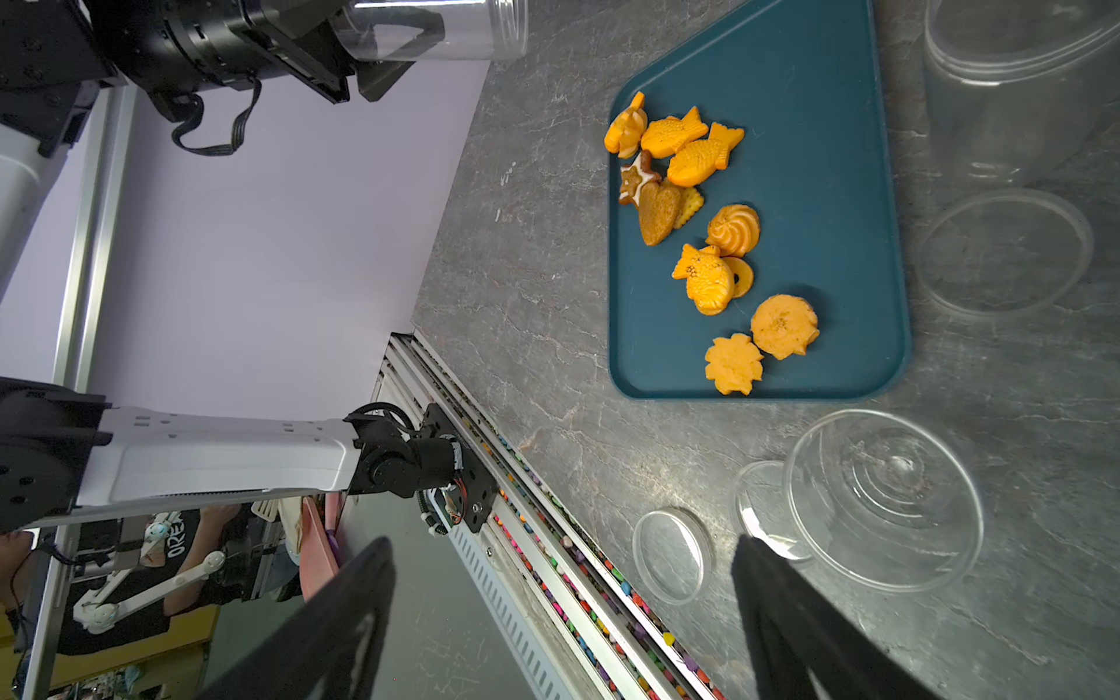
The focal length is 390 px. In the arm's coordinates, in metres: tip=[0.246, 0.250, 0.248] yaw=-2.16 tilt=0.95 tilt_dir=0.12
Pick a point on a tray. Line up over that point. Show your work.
Tray: at (779, 71)
Where the gripper would land: (803, 477)
Error right in the image: about 0.014 m, after correcting for the viewing angle (in raw pixels, the point is left of the landing spot)
Error up in the image: about 0.291 m
Image right, in the arm's axes = (cos(yaw), sin(yaw)) = (cos(-2.16), sin(-2.16)) = (-0.556, -0.831)
Image up, in the arm's axes = (-sin(yaw), cos(yaw)) = (0.831, -0.556)
Move = error right * image right + error up * image up = 0.014 * (-0.556, -0.831) + 0.291 * (0.831, -0.556) = (0.234, -0.173) m
Goal = tip + move = (0.246, 0.250) + (0.234, -0.173) = (0.480, 0.077) m
Distance to move = sqrt(0.234^2 + (-0.173)^2) = 0.291 m
Lined up before moving (within 0.02 m)? 0.291 >= 0.02, so no
